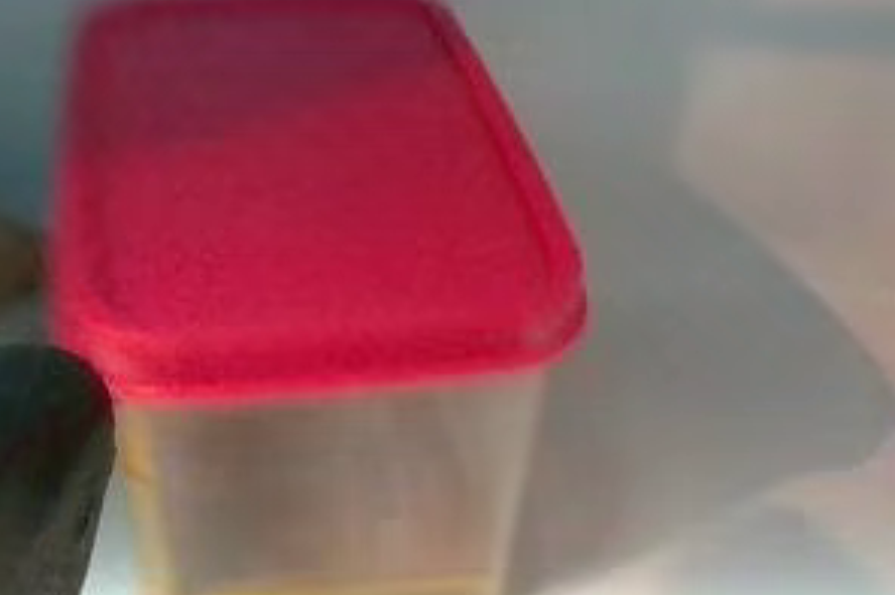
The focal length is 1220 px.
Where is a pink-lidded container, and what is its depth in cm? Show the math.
Location: (318, 279)
Edge pixels: (56, 336), (582, 322)
Size in pixels = sqrt((582 - 56)^2 + (336 - 322)^2) = 526 px
True size: about 6.0 cm
Distance from the camera = focal length * true size / size in pixels = 1220 * 6.0 / 526 = 13.9 cm
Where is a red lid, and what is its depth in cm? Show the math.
Location: (306, 203)
Edge pixels: (60, 203), (546, 182)
Size in pixels = sqrt((546 - 60)^2 + (203 - 182)^2) = 486 px
True size: about 6.2 cm
Distance from the camera = focal length * true size / size in pixels = 1220 * 6.2 / 486 = 15.6 cm
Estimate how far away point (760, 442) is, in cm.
18.9
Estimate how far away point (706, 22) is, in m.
0.206
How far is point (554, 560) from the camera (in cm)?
17.2
